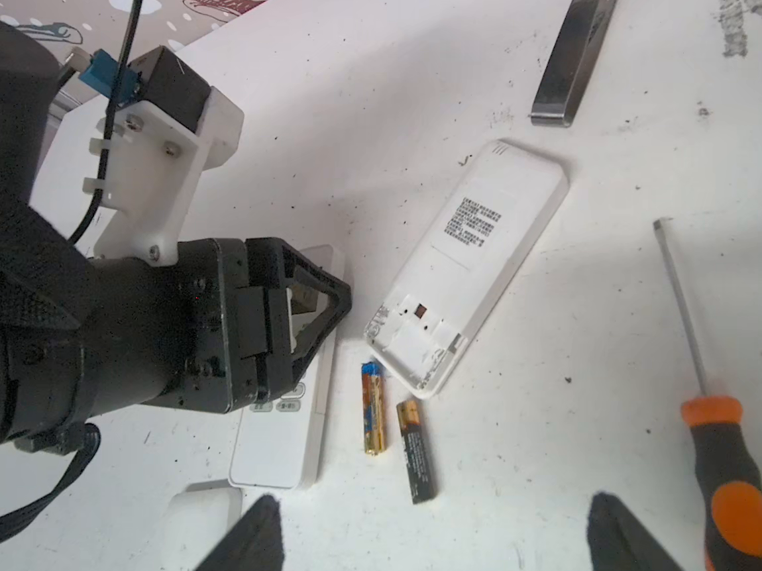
If the thin shaft at pixel (x=658, y=225) gets towed away from the middle of the image, which side goes first, right or left?
(A) left
(B) right
Answer:
B
Dragging the thin shaft at pixel (x=658, y=225) to the left in the image: toward the centre or away from the centre?
(A) toward the centre
(B) away from the centre
Answer:
A
Starting a slow downward pan at the top of the picture, which would a viewer see before the other: the thin shaft at pixel (x=658, y=225) or the screwdriver at pixel (x=751, y=562)?
(A) the screwdriver
(B) the thin shaft
Answer:
B
If the screwdriver at pixel (x=751, y=562) and the thin shaft at pixel (x=658, y=225) swapped places, would the screwdriver at pixel (x=751, y=562) end up farther from the camera than it is now?
(A) yes
(B) no
Answer:
A
If you rotated this photo by 180 degrees, would the screwdriver at pixel (x=751, y=562) be the higher of the two, compared with the thin shaft at pixel (x=658, y=225)?
(A) yes
(B) no
Answer:
A
